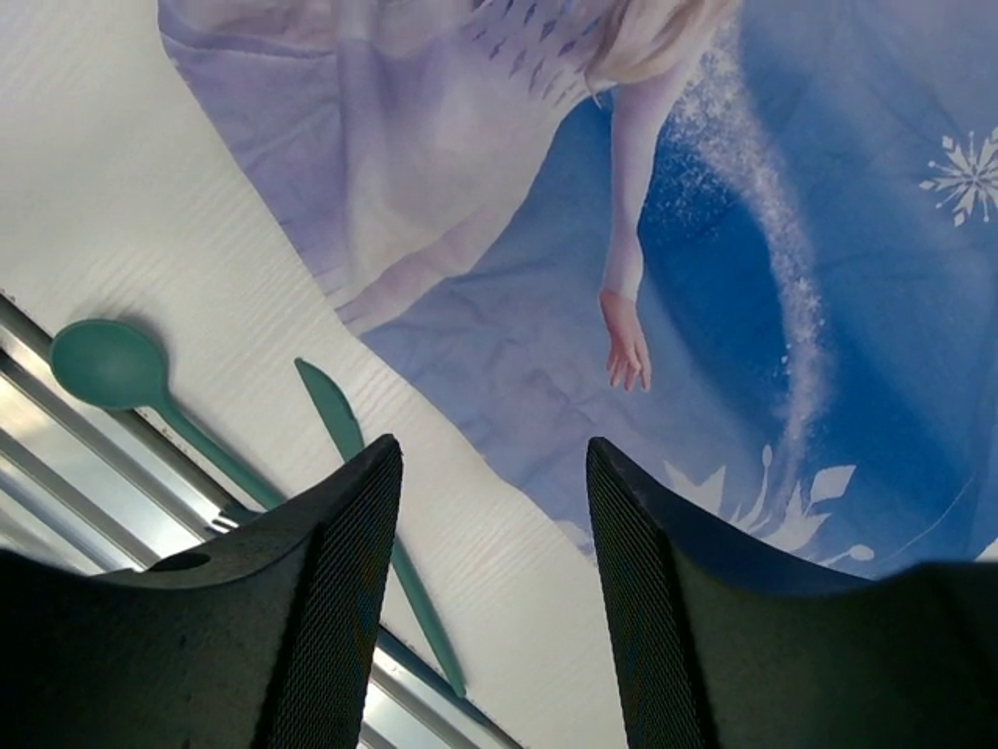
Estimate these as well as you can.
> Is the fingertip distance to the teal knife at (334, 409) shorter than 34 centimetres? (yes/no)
yes
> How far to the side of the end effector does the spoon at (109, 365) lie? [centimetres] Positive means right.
-16.8
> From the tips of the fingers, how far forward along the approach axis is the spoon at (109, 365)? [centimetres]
8.9
